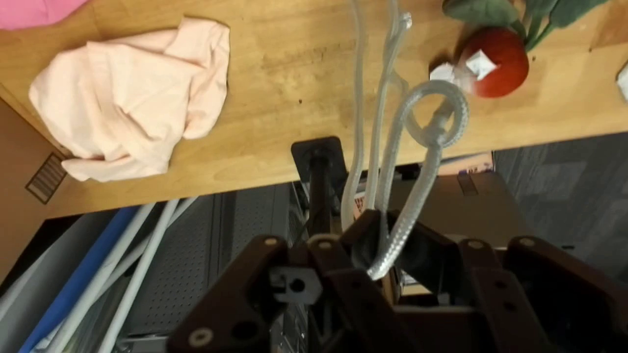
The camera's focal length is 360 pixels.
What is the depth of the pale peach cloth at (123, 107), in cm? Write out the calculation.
Physical span ≈ 24.6 cm
Endpoints: (47, 127), (227, 81)
Apparent span = √((227 - 47)² + (127 - 81)²) = 186 px
Depth = focal length · physical span / apparent span = 360 · 24.6 / 186 = 47.6 cm
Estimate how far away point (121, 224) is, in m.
1.333
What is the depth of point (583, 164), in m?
1.948
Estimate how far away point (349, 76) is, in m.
0.471
